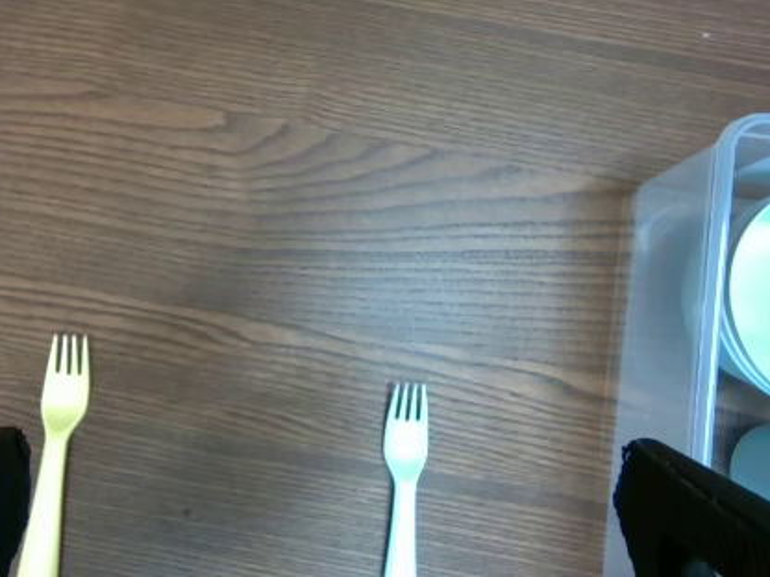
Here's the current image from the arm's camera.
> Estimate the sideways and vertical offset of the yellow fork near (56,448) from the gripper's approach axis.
15.3 centimeters left and 18.0 centimeters down
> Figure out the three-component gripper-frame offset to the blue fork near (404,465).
4.4 centimeters right, 19.2 centimeters down and 18.3 centimeters forward
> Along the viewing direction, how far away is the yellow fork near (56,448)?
33.8 centimeters
